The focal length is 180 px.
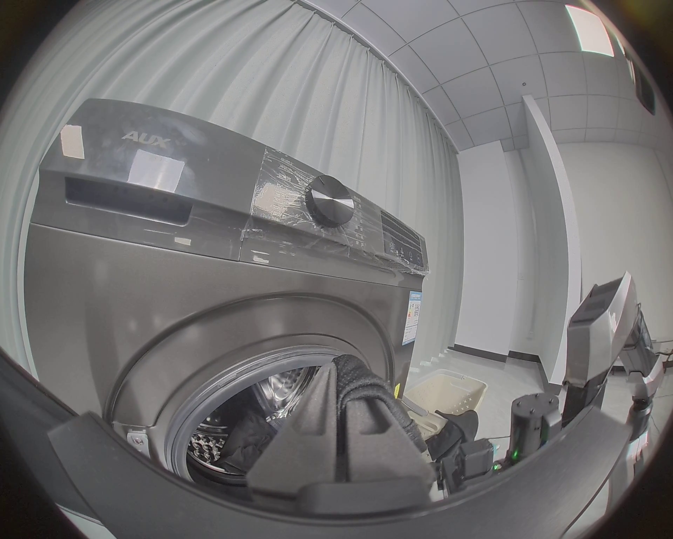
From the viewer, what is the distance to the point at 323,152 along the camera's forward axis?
801 mm

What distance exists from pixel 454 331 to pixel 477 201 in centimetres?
174.1

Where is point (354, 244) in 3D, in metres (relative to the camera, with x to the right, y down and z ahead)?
(0.022, -0.029, 0.219)

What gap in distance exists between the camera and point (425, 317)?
4.724 feet

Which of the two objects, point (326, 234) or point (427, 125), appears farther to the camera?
point (427, 125)

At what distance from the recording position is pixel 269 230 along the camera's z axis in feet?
0.508

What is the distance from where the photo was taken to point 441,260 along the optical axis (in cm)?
161.6

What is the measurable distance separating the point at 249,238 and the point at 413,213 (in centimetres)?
135.6

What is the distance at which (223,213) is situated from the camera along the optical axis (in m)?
0.126

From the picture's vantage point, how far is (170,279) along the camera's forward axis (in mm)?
108

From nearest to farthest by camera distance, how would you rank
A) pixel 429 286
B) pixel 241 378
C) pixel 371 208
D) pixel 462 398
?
pixel 241 378 → pixel 371 208 → pixel 462 398 → pixel 429 286

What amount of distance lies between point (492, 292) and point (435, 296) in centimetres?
95.9

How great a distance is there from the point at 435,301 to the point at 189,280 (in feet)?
5.868

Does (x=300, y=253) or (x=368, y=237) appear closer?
(x=300, y=253)

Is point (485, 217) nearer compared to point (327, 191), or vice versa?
point (327, 191)

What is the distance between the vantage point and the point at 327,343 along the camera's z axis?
225mm

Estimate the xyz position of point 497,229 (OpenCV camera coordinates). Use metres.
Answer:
(1.992, -0.484, 1.752)

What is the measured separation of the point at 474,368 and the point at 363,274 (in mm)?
2183

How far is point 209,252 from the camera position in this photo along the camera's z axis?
0.126m

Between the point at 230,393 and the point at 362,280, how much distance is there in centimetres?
20.2

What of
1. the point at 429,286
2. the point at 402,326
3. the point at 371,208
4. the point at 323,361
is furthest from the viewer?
the point at 429,286

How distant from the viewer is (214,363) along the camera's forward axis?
0.139 meters

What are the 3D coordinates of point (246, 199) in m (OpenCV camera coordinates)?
(-0.074, -0.058, 0.137)
